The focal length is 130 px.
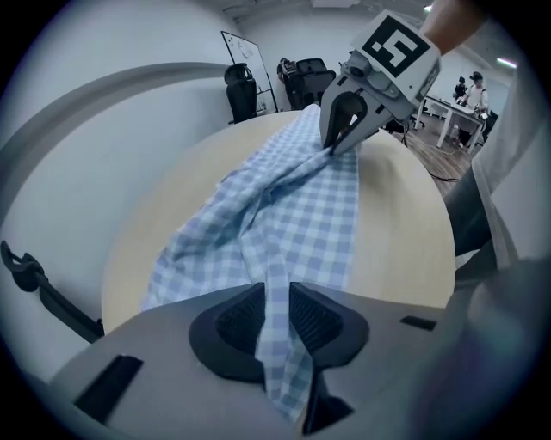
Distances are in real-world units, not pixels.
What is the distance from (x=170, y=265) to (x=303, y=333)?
161 millimetres

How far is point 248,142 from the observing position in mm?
343

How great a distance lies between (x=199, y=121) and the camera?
1.128 meters

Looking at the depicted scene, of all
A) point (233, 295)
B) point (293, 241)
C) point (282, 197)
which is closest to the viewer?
point (233, 295)

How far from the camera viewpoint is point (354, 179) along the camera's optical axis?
16.1 cm

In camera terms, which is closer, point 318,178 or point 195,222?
point 195,222

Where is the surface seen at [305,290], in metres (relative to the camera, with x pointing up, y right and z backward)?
(-0.053, 0.021, -0.088)

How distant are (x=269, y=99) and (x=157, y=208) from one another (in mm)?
3690

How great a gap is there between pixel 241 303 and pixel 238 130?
618 millimetres

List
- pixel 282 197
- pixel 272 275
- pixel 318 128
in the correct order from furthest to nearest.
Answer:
1. pixel 318 128
2. pixel 282 197
3. pixel 272 275

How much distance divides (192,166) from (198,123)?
1.302 m

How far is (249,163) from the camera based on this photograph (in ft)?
0.724

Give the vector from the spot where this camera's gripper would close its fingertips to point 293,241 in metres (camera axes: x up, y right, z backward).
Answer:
(0.029, 0.009, -0.029)

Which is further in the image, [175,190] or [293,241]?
[175,190]

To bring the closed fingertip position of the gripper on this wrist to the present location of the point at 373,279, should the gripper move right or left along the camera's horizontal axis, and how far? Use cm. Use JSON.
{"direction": "right", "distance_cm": 7.5}

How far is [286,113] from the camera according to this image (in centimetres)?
47.0

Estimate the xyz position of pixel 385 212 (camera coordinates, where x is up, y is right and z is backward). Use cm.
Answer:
(0.7, 12.3, -12.4)

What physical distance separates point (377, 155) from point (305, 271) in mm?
233

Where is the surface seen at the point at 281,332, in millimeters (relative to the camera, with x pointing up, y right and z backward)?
(-99, 4, -93)

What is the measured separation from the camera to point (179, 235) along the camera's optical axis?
0.426 ft

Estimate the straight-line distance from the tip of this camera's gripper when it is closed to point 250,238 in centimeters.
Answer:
5.8

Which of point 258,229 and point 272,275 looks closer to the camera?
point 272,275

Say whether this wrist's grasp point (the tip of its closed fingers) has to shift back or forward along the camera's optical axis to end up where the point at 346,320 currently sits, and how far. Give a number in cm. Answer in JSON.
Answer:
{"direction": "back", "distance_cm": 6.2}

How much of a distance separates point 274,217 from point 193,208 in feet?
0.542

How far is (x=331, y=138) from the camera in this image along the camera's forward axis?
6.77 inches

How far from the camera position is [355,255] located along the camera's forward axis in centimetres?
10.9

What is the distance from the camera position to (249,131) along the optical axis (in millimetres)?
425
